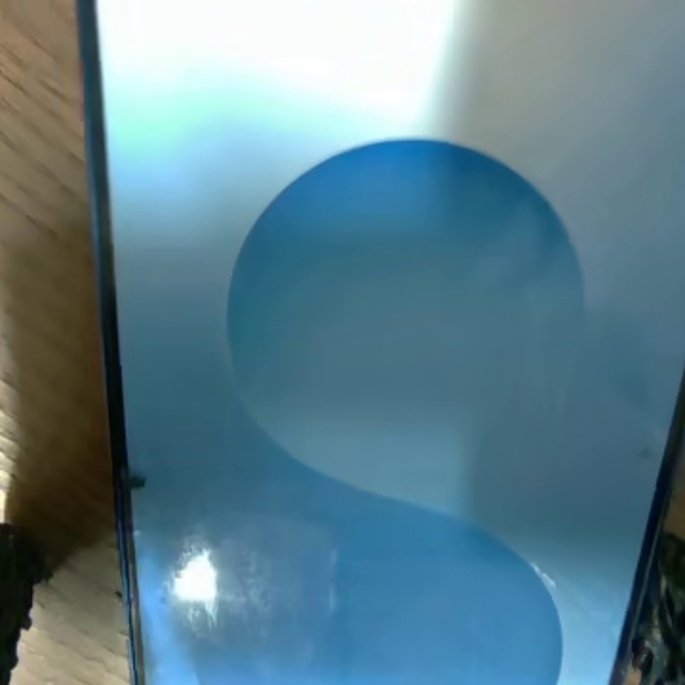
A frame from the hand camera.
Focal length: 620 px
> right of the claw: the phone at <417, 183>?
Yes
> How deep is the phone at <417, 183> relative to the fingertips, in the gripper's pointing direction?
The phone at <417, 183> is 8 millimetres ahead.
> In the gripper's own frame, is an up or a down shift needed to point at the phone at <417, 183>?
Move the gripper up.
